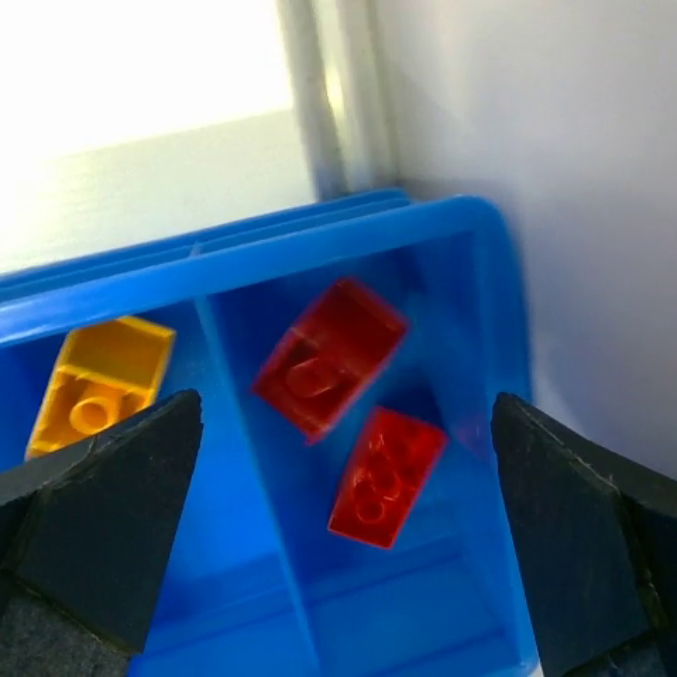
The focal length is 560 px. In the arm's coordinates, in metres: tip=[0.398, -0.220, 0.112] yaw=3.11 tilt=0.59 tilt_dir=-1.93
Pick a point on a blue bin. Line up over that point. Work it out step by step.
Blue bin: pixel (265, 593)
Spot straight below the gripper: (318, 339)
Gap right in the image: about -0.025 m
Gap up in the image: about -0.145 m
Image right, in the arm's axes = (cos(yaw), sin(yaw)) = (cos(3.11), sin(3.11)) = (-1.000, 0.032)
Image up, in the arm's axes = (-sin(yaw), cos(yaw)) = (-0.032, -1.000)
Move = gap right * image right + gap up * image up = -0.025 * (-1.000, 0.032) + (-0.145) * (-0.032, -1.000) = (0.030, 0.144) m
Goal = tip + move = (0.398, -0.220) + (0.030, 0.144) = (0.428, -0.076) m
Length of the move = sqrt(0.030^2 + 0.144^2) = 0.147 m
Lined up to begin with (within 0.02 m)? 0.147 >= 0.02, so no
